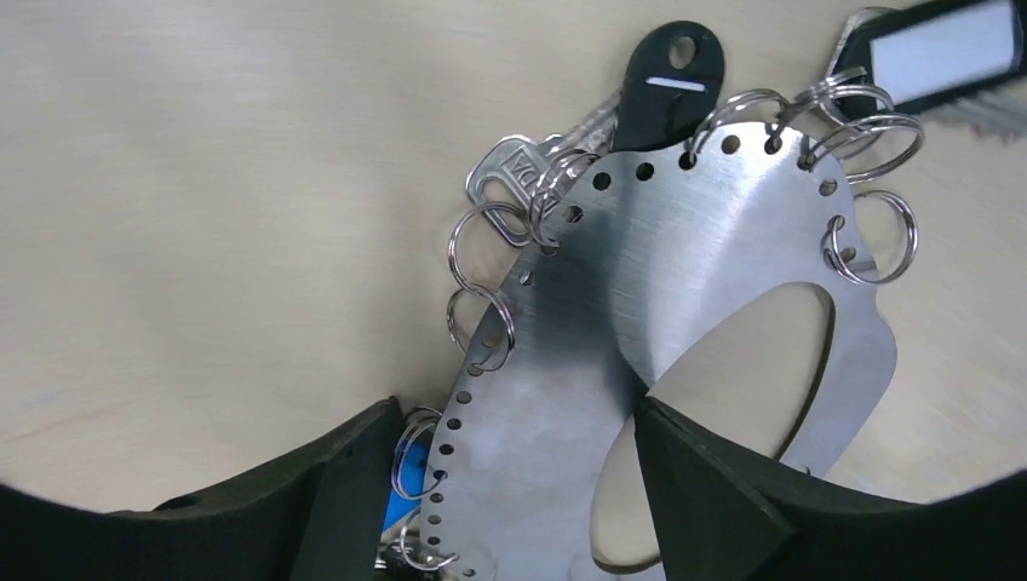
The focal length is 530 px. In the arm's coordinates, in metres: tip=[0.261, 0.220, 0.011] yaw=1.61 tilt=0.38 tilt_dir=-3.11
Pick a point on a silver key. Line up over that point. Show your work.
Silver key: pixel (515, 162)
Spot straight below the gripper: (516, 389)
Error right in the picture ≈ -0.001 m
Error up in the picture ≈ 0.063 m
Picture right, in the arm's axes = (cos(yaw), sin(yaw)) = (cos(1.61), sin(1.61)) = (-0.039, 0.999)
Picture up, in the arm's axes = (-sin(yaw), cos(yaw)) = (-0.999, -0.039)
Move = error right × picture right + error up × picture up = -0.001 × (-0.039, 0.999) + 0.063 × (-0.999, -0.039) = (-0.063, -0.003) m
Target = tip + move = (0.261, 0.220) + (-0.063, -0.003) = (0.198, 0.217) m
Distance to move = √((-0.063)² + (-0.003)²) = 0.063 m
Lined up before the move (within 0.02 m)? 0.063 ≥ 0.02, so no
